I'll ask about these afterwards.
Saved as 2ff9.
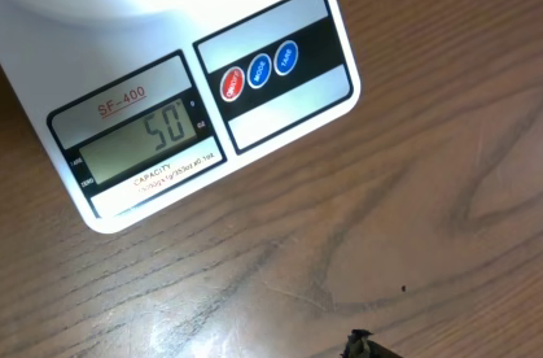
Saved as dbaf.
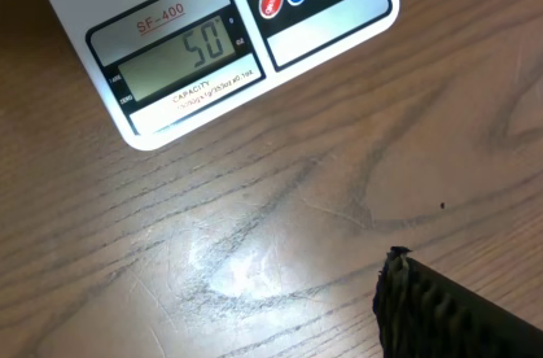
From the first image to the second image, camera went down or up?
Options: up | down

down

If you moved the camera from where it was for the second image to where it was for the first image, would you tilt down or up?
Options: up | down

up

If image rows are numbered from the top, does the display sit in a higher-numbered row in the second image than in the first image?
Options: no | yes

no

